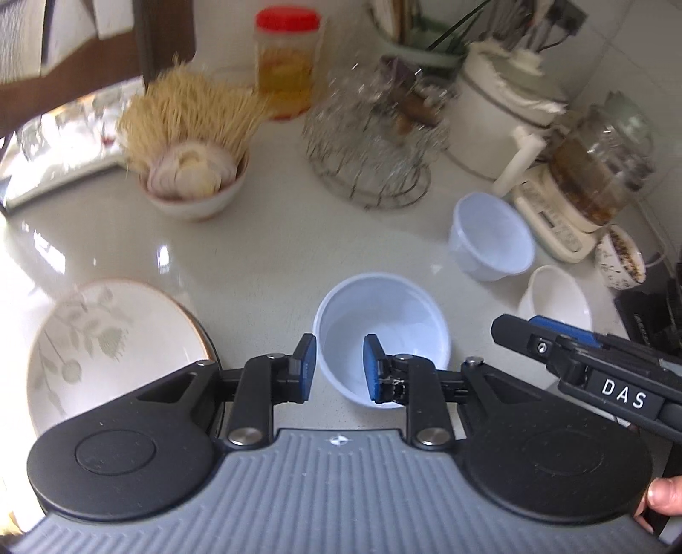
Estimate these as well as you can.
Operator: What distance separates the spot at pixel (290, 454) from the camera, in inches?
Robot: Roughly 2.2 inches from the viewpoint.
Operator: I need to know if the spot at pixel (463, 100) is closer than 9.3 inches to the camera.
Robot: no
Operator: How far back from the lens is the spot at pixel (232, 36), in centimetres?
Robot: Approximately 37.7 centimetres.
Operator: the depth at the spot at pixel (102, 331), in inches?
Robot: I'd estimate 8.8 inches.
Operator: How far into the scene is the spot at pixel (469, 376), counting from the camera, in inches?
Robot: Around 3.5 inches.
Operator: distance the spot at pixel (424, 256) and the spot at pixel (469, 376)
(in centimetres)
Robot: Somewhere around 28.9 centimetres.
